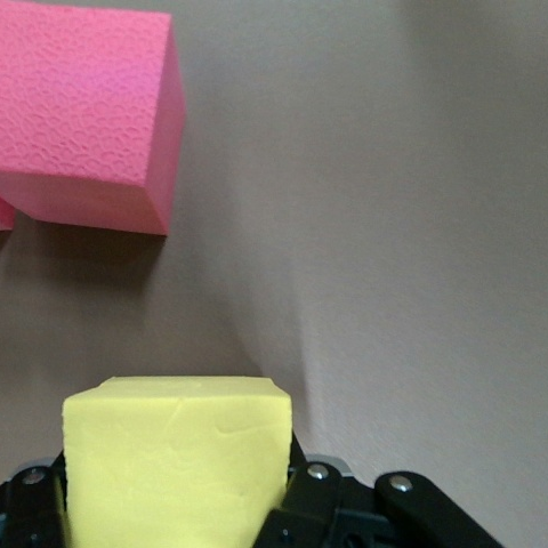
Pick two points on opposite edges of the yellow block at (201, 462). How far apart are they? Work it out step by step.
Physical size ≈ 5.5 cm
Edges: (66, 462), (288, 462)
Size in pixels = 288 - 66 = 222 px
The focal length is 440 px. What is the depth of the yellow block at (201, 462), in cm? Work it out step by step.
Distance = focal length * physical size / size in pixels = 440 * 5.5 / 222 = 10.9 cm
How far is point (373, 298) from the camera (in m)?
0.18
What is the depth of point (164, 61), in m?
0.14
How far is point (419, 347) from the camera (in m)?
0.18
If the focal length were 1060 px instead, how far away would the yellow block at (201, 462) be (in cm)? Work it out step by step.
Distance = focal length * physical size / size in pixels = 1060 * 5.5 / 222 = 26.3 cm
